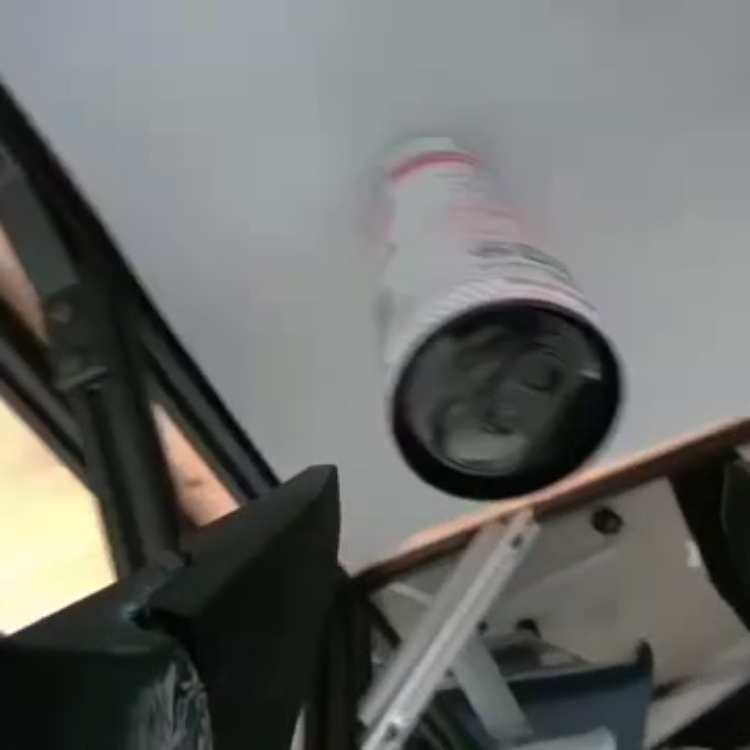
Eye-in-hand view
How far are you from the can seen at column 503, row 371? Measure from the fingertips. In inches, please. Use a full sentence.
From the fingertips, the distance to the can seen at column 503, row 371 comes to 1.8 in.
